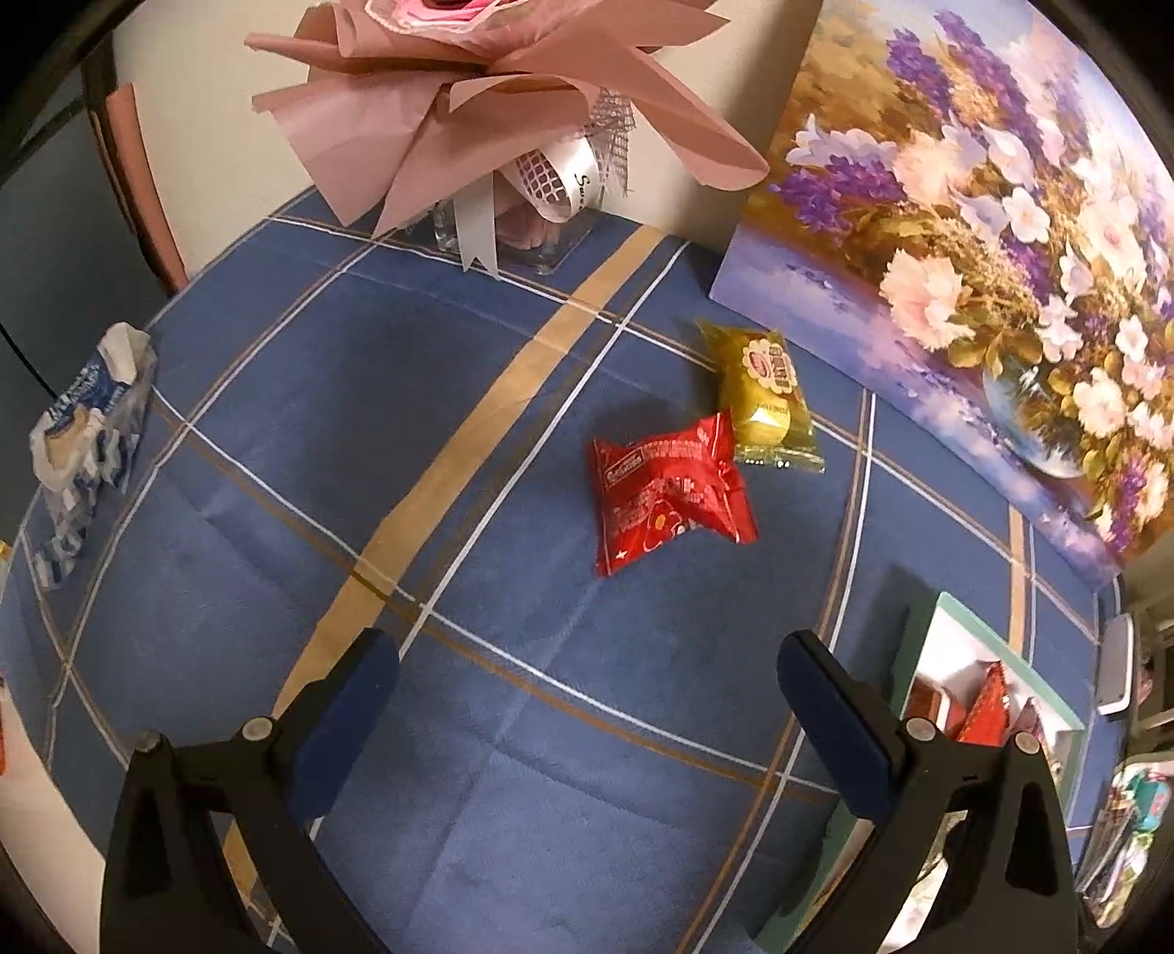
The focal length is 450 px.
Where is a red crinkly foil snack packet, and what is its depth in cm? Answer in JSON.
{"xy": [666, 485], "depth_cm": 20.0}
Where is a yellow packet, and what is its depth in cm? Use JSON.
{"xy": [760, 392], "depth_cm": 23.5}
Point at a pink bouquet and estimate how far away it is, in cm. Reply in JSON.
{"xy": [417, 133], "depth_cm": 18.3}
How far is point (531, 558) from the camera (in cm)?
22.4
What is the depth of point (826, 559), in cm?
24.2
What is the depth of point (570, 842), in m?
0.165
